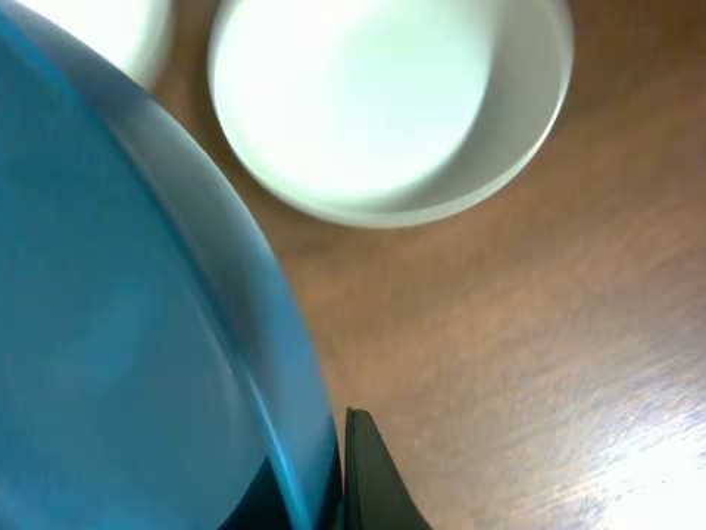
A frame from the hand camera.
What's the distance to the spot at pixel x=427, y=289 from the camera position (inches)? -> 11 in
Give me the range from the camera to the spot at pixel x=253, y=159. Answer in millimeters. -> 282 mm
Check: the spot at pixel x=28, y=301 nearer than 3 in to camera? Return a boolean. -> False
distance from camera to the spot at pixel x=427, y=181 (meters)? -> 0.31 m
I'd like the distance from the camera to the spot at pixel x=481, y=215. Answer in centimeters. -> 30 cm
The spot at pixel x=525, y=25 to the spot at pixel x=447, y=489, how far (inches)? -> 12 in
